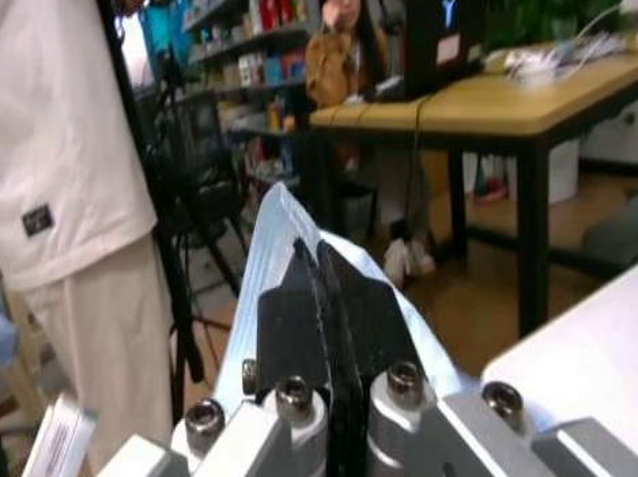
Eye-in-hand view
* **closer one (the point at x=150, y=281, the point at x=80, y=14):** The point at x=80, y=14.
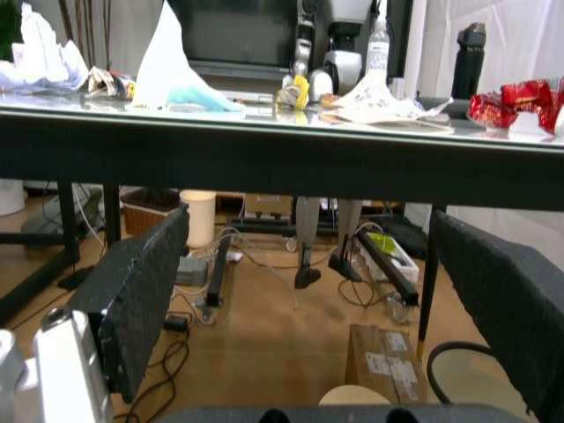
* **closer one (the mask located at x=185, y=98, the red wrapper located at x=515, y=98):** The mask.
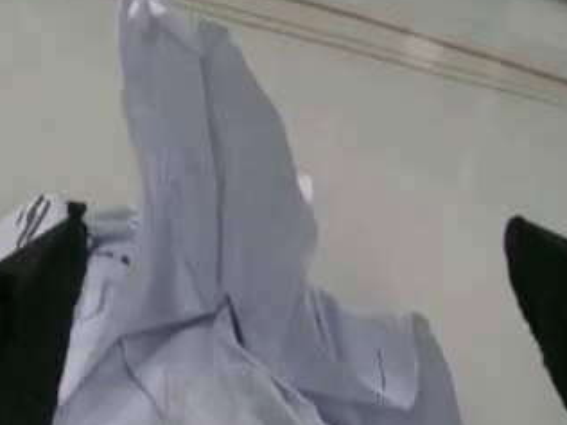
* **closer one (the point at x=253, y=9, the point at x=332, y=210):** The point at x=332, y=210.
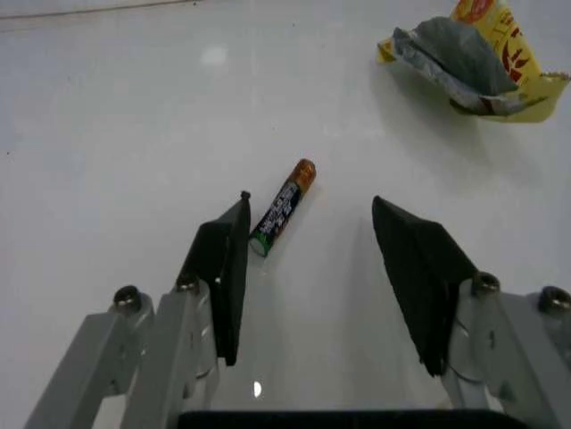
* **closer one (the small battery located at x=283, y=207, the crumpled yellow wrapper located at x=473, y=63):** The small battery.
